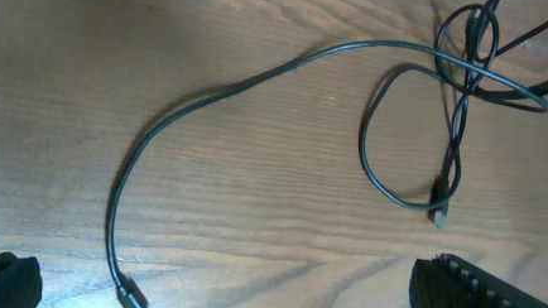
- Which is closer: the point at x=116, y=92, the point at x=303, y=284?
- The point at x=116, y=92.
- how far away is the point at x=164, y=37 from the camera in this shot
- 10.3 inches.
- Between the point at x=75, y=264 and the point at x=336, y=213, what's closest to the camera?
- The point at x=75, y=264.
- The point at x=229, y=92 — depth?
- 11.2 inches.
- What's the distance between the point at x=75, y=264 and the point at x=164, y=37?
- 6.0 inches.
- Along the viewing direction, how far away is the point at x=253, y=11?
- 11.8 inches.
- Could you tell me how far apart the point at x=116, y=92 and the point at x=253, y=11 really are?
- 4.7 inches.
